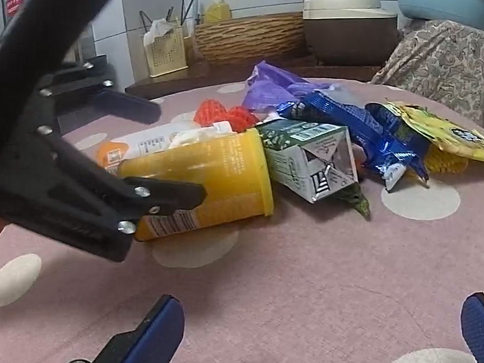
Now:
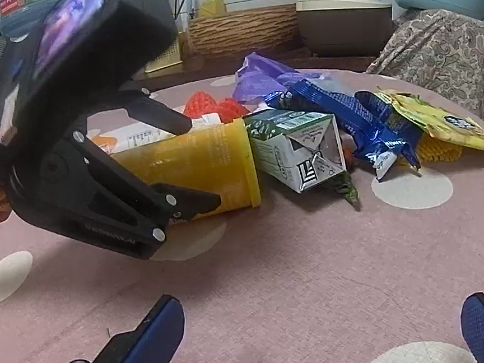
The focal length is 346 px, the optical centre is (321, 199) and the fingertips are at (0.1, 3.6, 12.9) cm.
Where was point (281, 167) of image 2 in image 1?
[295, 177]
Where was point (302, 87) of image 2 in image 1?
[315, 98]
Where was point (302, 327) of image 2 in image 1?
[316, 334]
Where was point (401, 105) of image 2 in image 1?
[410, 117]
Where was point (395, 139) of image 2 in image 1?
[404, 151]
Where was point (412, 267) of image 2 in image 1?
[422, 276]
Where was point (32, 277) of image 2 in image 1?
[42, 281]
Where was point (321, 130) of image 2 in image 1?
[334, 141]
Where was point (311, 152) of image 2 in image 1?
[324, 163]
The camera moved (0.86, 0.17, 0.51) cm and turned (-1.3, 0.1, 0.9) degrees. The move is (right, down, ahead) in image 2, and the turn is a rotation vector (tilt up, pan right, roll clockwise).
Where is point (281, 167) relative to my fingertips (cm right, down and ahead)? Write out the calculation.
Match in image 1: (295, 177)
Lens distortion: small
With the camera's turn undone = (295, 177) rotated by (1.3, -0.1, -0.9) degrees = (294, 170)
Parallax in x = 294 - 281 = 13 px
Pixels from centre = 294 - 321 = -27 px
Depth = (focal length * move right - pixels from centre * move ahead) / parallax = (346 * 0.86 - (-27) * 0.51) / 13 = (297.56 - (-13.77)) / 13 = 311.33 / 13 = 23.9 cm
Right of the camera = (x - centre x) * depth / focal length = (281 - 321) * 23.9 / 346 = -2.8 cm
Down from the camera = (y - centre y) * depth / focal length = (167 - 199) * 23.9 / 346 = -2.2 cm
Offset = (right, down, depth) - fingertips = (-2.8, -2.2, 23.9) - (0.1, 3.6, 12.9) = (-2.9, -5.8, 11.0) cm
Between the fingers? no
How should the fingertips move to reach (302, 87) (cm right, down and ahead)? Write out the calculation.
Match in image 1: (315, 98)
Lens distortion: small
With the camera's turn undone = (315, 98) rotated by (1.3, -0.1, -0.9) degrees = (313, 90)
Parallax in x = 313 - 302 = 11 px
Pixels from centre = 313 - 321 = -8 px
Depth = (focal length * move right - pixels from centre * move ahead) / parallax = (346 * 0.86 - (-8) * 0.51) / 11 = (297.56 - (-4.08)) / 11 = 301.64 / 11 = 27.4 cm
Right of the camera ~ -1.6 cm
Down from the camera ~ -9.3 cm
Offset = (right, down, depth) - fingertips = (-1.6, -9.3, 27.4) - (0.1, 3.6, 12.9) = (-1.7, -12.9, 14.5) cm
Between the fingers? no
